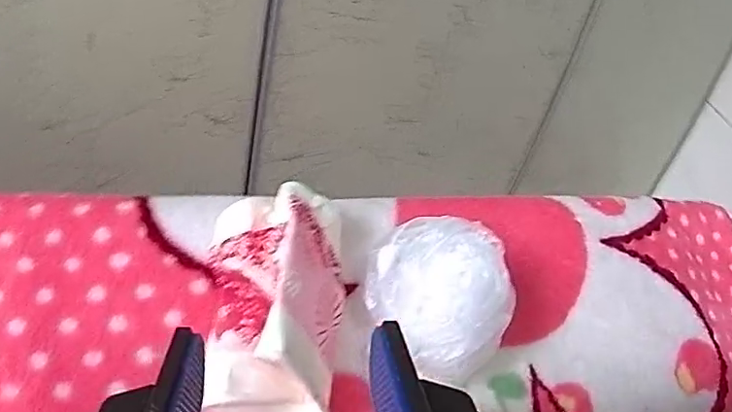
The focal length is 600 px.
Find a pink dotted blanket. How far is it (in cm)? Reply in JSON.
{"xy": [52, 326], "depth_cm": 21.0}
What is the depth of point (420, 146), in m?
0.716
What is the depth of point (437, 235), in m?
0.209
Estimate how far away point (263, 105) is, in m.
0.614
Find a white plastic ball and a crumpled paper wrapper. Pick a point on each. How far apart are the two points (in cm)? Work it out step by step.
White plastic ball: at (439, 301), depth ~ 19.7 cm
Crumpled paper wrapper: at (300, 315), depth ~ 19.1 cm
Offset across the image ~ 4.8 cm
Depth offset = 19.7 - 19.1 = 0.6 cm
Total distance = sqrt(offset across the image**2 + depth offset**2) = sqrt(4.8**2 + 0.6**2) = 4.8 cm
